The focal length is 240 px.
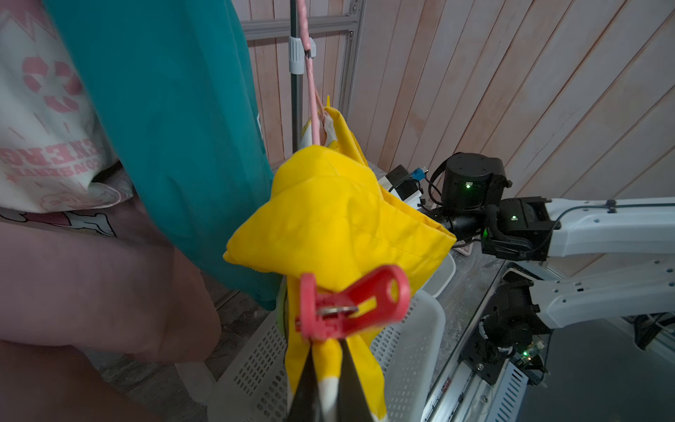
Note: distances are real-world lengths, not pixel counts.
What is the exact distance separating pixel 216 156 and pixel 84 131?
91 millimetres

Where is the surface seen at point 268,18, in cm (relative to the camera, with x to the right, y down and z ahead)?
(-16.0, -46.6, 59.4)

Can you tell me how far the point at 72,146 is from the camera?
0.480 feet

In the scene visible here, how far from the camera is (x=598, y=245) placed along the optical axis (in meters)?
0.302

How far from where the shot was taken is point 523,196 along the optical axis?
65.9 cm

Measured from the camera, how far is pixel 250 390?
398mm

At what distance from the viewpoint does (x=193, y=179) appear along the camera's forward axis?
6.15 inches

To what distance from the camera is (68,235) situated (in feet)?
0.650

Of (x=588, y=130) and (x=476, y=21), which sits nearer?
(x=588, y=130)

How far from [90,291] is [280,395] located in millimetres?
339

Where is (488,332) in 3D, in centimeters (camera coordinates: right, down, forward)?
(33.4, 23.2, 50.1)

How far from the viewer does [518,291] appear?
0.447 m

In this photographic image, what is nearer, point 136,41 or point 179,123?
point 136,41

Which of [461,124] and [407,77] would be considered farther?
[407,77]

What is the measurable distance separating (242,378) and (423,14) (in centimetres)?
88.4

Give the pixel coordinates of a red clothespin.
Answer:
(350, 306)

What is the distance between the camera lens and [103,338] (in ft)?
0.688

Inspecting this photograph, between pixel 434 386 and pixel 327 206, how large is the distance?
1.695 feet
